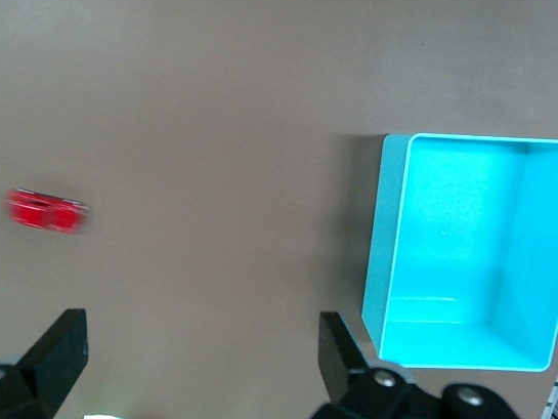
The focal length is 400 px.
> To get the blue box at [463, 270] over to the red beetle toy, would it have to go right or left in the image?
Left
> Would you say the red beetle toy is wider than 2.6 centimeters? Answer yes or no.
Yes
